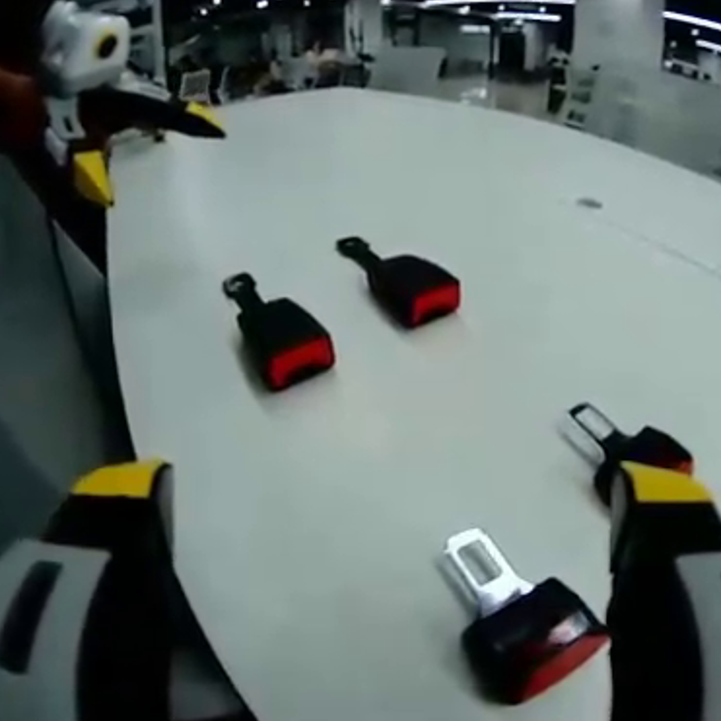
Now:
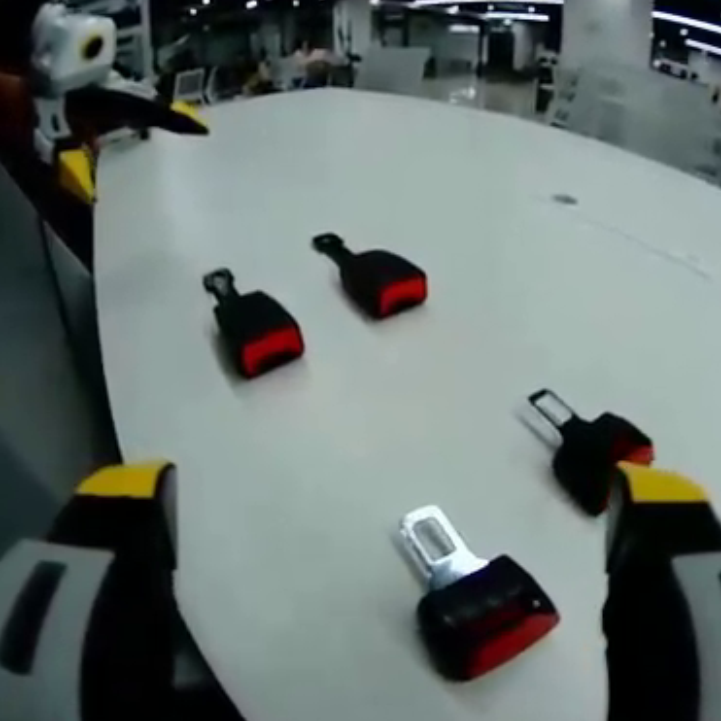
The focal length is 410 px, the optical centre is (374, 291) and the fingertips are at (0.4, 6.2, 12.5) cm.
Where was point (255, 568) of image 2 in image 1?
[287, 592]
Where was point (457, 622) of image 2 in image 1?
[506, 647]
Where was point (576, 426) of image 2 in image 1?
[617, 441]
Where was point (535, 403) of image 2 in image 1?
[576, 417]
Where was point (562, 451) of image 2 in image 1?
[604, 468]
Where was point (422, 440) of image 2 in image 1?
[462, 457]
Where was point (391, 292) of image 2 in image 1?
[423, 300]
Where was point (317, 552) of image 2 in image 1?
[355, 577]
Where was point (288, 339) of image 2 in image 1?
[318, 349]
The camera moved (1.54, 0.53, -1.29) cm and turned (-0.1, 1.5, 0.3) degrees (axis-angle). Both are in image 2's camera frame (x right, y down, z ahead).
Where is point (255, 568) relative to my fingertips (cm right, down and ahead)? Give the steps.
Match in image 1: (287, 592)
Lens distortion: too large to triangulate
Depth by eye ≈ 15.6 cm
Right of the camera ≈ -5.6 cm
Down from the camera ≈ 13.1 cm
From the fingertips = (right, down, depth) - fingertips = (-5.6, 13.1, 15.6) - (0.4, 6.2, 12.5) = (-6.0, 6.9, 3.1) cm
If I closed now, would that point be between the fingertips? no
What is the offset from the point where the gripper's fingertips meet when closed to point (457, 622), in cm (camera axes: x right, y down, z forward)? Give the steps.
Match in image 1: (506, 647)
Lens distortion: too large to triangulate
Depth by eye ≈ 11.6 cm
Right of the camera ≈ 3.2 cm
Down from the camera ≈ 12.6 cm
From the fingertips = (right, down, depth) - fingertips = (3.2, 12.6, 11.6) - (0.4, 6.2, 12.5) = (2.8, 6.4, -0.9) cm
If I closed now, would that point be between the fingertips? no
